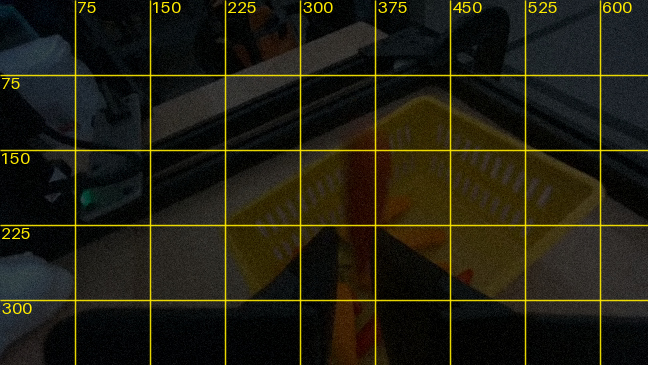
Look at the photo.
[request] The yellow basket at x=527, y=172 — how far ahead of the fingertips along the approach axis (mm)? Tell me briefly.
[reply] Close to 67 mm.
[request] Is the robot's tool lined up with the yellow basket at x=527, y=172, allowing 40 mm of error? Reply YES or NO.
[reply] NO
